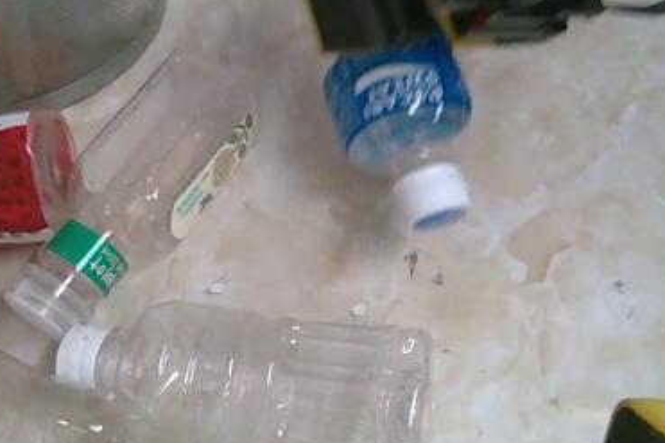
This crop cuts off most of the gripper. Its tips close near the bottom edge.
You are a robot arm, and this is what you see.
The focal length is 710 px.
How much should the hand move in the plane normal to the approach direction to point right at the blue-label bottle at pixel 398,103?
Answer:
The sideways and vertical offset from the gripper's axis to the blue-label bottle at pixel 398,103 is 6.1 cm right and 3.3 cm down.
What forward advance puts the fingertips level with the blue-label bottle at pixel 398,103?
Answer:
Around 21.1 cm to go.
